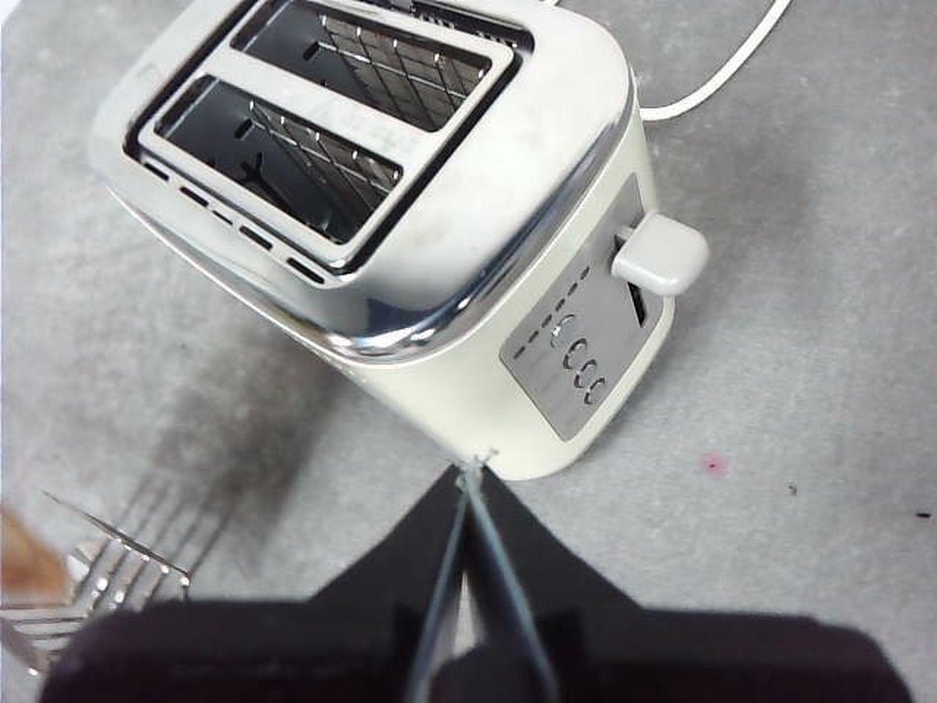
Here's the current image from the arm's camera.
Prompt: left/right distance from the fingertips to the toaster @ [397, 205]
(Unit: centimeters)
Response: 2.8 cm to the left

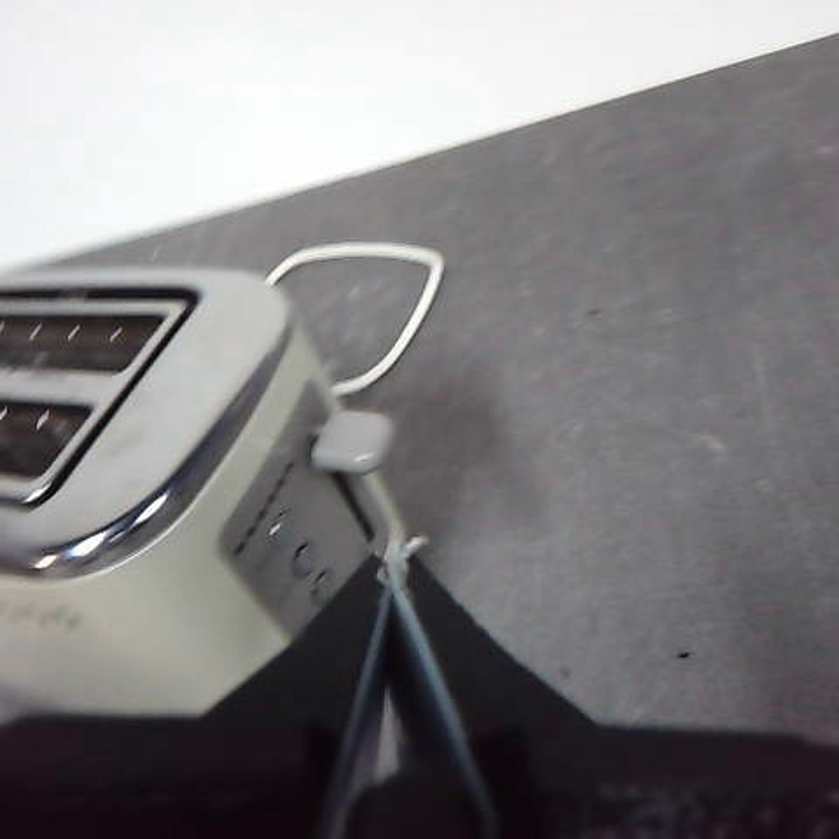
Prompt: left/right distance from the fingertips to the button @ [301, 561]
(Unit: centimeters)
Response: 4.1 cm to the left

